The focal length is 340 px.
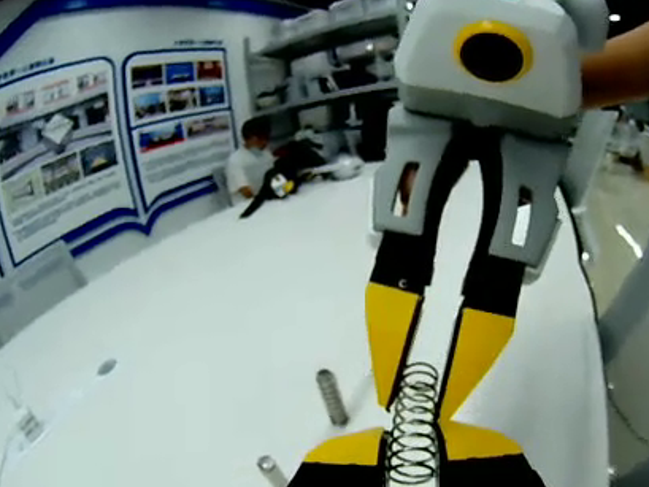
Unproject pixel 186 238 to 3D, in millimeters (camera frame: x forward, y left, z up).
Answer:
(1023, 448, 21)

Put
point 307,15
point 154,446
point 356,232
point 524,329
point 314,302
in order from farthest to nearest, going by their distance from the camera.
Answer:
point 307,15
point 356,232
point 314,302
point 524,329
point 154,446

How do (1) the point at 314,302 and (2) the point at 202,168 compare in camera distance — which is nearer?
(1) the point at 314,302

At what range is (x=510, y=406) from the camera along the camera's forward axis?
22.4 cm

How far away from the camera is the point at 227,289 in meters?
0.58

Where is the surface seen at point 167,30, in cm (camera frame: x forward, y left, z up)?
(197.0, 128.1, 158.1)

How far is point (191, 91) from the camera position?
2.27m

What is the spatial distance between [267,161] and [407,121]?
2.29m

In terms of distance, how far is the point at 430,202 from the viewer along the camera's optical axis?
131 millimetres

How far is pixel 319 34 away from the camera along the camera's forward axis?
2298mm

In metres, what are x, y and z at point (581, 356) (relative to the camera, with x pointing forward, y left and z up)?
(0.243, -0.246, -0.109)

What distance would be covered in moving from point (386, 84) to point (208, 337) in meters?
2.14

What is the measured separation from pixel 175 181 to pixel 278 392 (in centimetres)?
230.6

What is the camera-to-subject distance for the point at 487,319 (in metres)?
0.11

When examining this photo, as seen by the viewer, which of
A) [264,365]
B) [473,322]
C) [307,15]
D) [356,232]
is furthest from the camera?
[307,15]

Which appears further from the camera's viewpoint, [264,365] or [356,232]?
[356,232]

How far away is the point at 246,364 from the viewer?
369 mm

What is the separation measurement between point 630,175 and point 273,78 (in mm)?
5111

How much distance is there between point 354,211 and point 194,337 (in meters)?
0.55

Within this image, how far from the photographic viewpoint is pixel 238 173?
2248mm

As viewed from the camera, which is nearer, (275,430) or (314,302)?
(275,430)

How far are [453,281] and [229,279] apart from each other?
0.40 metres

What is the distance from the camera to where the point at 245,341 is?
1.356 feet
